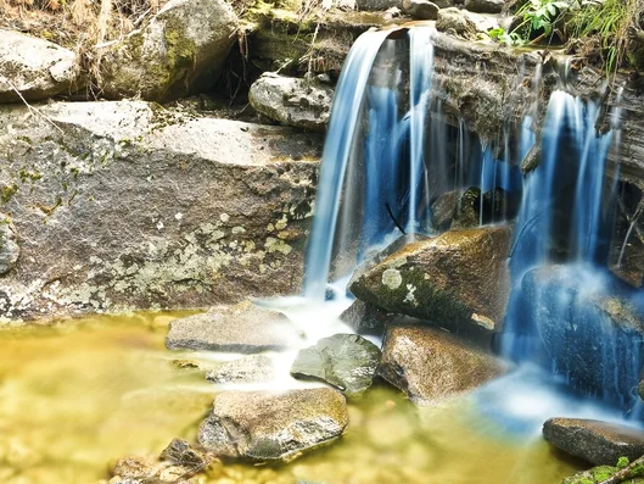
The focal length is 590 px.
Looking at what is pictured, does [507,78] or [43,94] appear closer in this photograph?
[507,78]

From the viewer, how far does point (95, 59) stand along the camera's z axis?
5.74 meters

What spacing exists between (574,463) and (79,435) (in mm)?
3152

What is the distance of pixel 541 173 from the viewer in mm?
4572

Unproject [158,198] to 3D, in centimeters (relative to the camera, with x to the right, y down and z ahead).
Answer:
(-153, -41, 559)

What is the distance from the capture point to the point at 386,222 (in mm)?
6290

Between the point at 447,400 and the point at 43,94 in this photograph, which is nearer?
the point at 447,400

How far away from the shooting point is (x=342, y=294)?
5884 millimetres

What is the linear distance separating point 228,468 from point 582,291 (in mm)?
2790

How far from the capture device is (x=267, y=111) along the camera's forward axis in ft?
19.6

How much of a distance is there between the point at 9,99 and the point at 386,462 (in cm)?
469

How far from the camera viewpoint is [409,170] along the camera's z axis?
614 cm

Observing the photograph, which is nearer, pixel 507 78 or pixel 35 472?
pixel 35 472

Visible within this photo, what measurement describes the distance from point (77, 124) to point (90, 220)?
0.88 meters

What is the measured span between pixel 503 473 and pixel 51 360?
3466 mm

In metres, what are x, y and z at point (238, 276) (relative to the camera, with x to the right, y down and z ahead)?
(-0.82, 0.33, 5.79)

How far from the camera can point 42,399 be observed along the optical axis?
4.25 m

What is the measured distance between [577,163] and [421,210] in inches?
77.1

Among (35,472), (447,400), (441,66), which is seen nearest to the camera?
(35,472)

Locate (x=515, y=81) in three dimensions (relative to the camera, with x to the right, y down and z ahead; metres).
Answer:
(1.50, -1.24, 4.58)

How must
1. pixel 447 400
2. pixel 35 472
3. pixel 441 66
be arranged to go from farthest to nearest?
pixel 441 66 > pixel 447 400 > pixel 35 472

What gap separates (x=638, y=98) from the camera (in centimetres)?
376

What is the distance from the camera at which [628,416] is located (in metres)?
4.02
